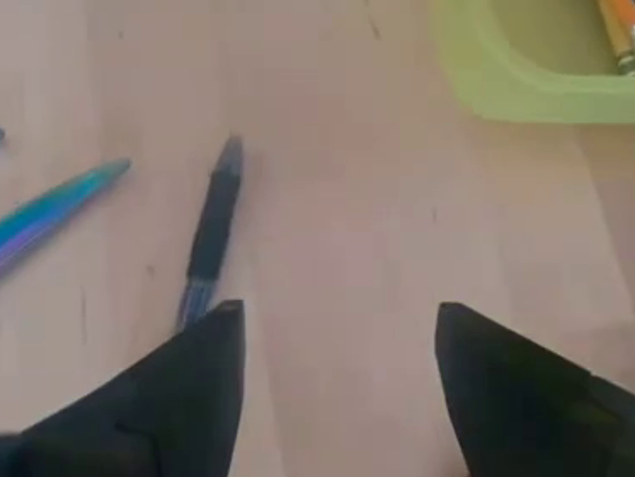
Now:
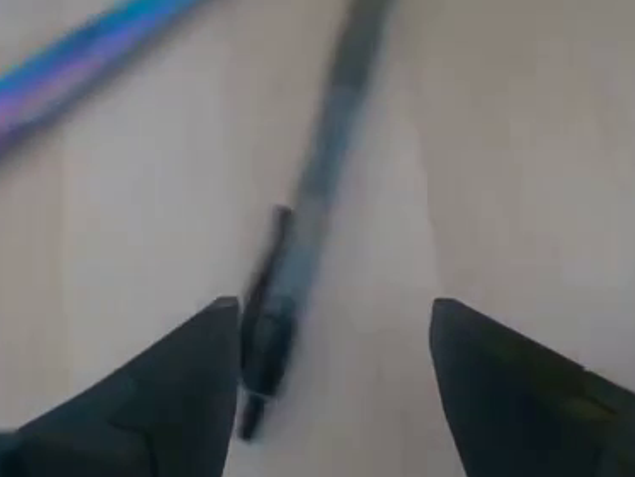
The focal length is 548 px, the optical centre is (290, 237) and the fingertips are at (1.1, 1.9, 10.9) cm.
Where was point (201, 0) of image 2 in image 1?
[87, 201]
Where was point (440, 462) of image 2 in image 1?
out of view
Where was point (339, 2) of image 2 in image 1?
[200, 197]
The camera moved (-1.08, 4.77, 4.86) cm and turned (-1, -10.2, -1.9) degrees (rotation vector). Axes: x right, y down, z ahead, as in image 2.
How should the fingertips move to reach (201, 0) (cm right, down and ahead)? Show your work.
Match in image 1: (87, 201)
Lens distortion: small
Corrected for the turn = (87, 201) rotated by (1, 10.2, 1.9) degrees = (193, 188)
Disparity in y = 188 - 0 = 188 px
Pixels from centre = 188 - 237 = -49 px
Depth = (focal length * move down - pixels from centre * move ahead) / disparity = (548 * 4.77 - (-49) * 4.86) / 188 = (2613.96 - (-238.14)) / 188 = 2852.1 / 188 = 15.2 cm
Right of the camera = (x - centre x) * depth / focal length = (201 - 290) * 15.2 / 548 = -2.5 cm
Down from the camera = (y - centre y) * depth / focal length = (0 - 237) * 15.2 / 548 = -6.6 cm
Offset = (right, down, depth) - fingertips = (-2.5, -6.6, 15.2) - (1.1, 1.9, 10.9) = (-3.6, -8.5, 4.3) cm
Would the fingertips close on that exact spot? no
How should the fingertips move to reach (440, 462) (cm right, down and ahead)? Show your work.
Match in image 1: out of view, so can't triangulate
Depth ~ 12.1 cm
Right of the camera = (x - centre x) * depth / focal length = (440 - 290) * 12.1 / 548 = 3.3 cm
Down from the camera = (y - centre y) * depth / focal length = (462 - 237) * 12.1 / 548 = 5.0 cm
Offset = (right, down, depth) - fingertips = (3.3, 5.0, 12.1) - (1.1, 1.9, 10.9) = (2.2, 3.1, 1.2) cm
Would the fingertips close on that exact spot? no
